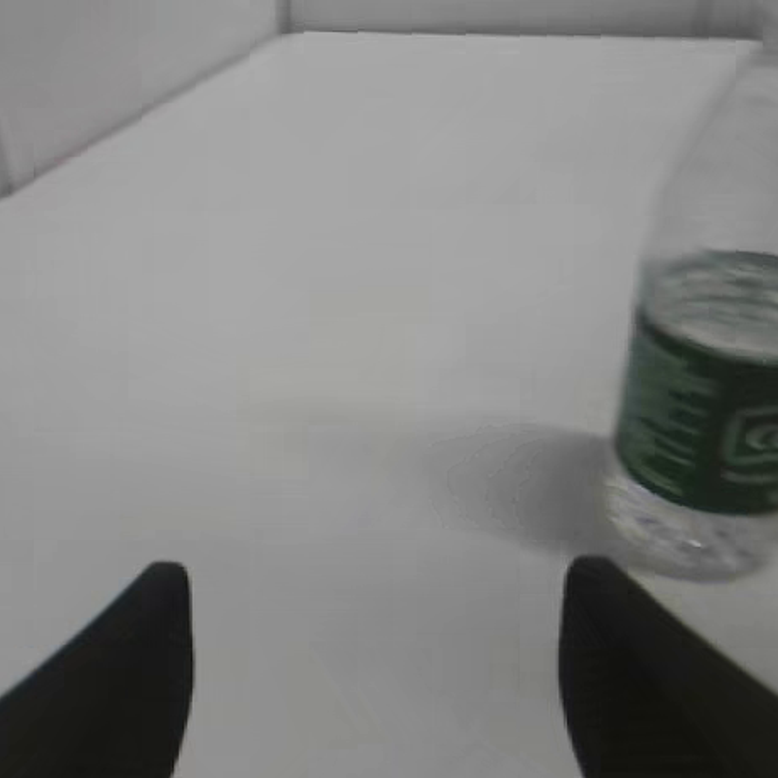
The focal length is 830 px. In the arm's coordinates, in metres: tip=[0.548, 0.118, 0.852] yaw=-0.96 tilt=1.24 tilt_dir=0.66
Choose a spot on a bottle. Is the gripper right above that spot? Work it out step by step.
Bottle: pixel (741, 361)
Where the gripper would land: below the image
Offset right in the image ≈ 0.084 m
Offset up in the image ≈ 0.087 m
Image right, in the arm's axes = (cos(yaw), sin(yaw)) = (cos(-0.96), sin(-0.96)) = (0.574, -0.819)
Image up, in the arm's axes = (-sin(yaw), cos(yaw)) = (0.819, 0.574)
Move = offset right × image right + offset up × image up = 0.084 × (0.574, -0.819) + 0.087 × (0.819, 0.574) = (0.119, -0.019) m
New position = tip + move = (0.548, 0.118) + (0.119, -0.019) = (0.667, 0.099) m
Length of the move = √(0.119² + (-0.019)²) = 0.121 m
Lined up (within 0.02 m)? 0.121 ≥ 0.02, so no
